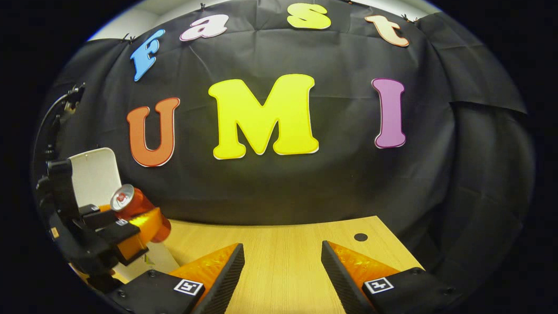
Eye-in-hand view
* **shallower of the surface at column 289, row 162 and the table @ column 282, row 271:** table @ column 282, row 271
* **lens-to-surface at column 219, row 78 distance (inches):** 21
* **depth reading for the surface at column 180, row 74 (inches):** 21
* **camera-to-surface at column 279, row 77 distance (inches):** 21
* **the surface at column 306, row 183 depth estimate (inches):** 24
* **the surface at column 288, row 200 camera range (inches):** 25
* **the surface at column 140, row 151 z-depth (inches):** 23
